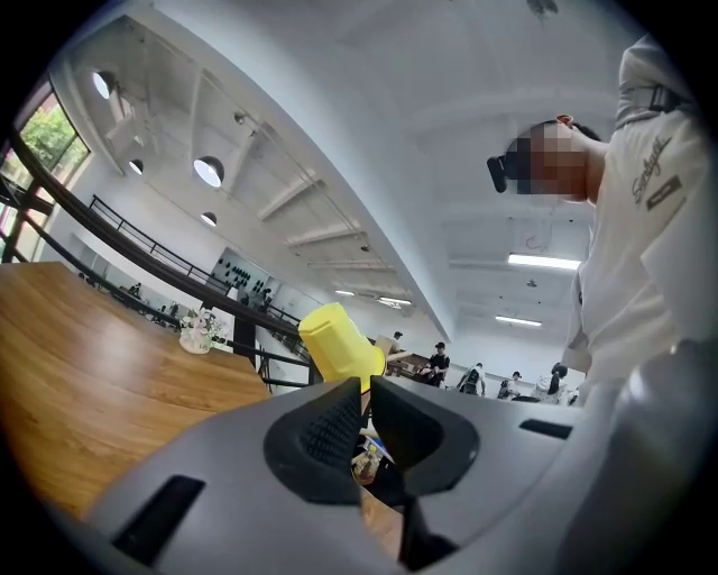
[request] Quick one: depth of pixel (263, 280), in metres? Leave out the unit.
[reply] 7.41
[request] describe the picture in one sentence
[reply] A fisheye view past dark gripper jaws shows a yellow cup at their tips, a wooden surface on the left, a person in a light shirt on the right, and more people in the background of a large white room.
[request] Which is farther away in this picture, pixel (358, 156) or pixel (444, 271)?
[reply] pixel (444, 271)
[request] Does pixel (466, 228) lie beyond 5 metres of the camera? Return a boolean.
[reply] false
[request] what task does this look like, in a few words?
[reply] Picking up or moving a cup
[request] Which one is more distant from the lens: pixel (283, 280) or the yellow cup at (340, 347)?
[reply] pixel (283, 280)
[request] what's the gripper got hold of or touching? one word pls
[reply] Cup
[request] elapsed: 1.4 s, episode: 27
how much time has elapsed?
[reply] 1.4 s have elapsed.
